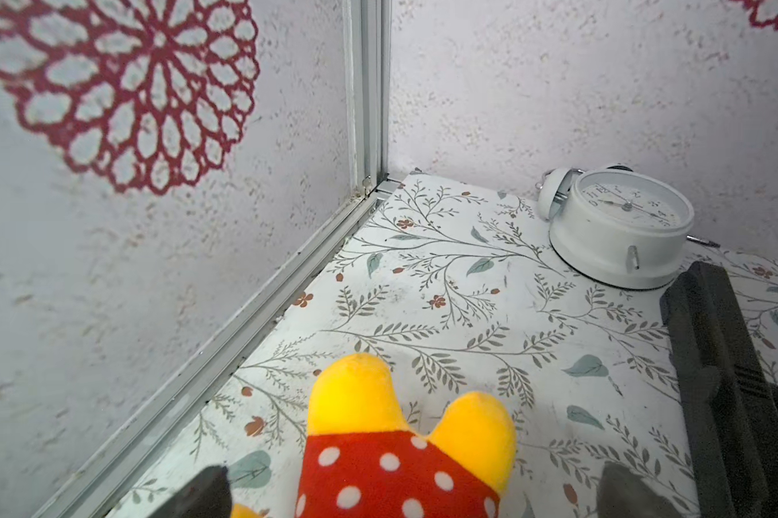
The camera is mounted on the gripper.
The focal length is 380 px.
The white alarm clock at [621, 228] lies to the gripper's right.
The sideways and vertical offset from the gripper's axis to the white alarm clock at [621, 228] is 16.3 cm to the right and 2.8 cm down.
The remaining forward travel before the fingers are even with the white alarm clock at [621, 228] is 23.4 cm.
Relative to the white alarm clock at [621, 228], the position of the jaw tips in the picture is lower.
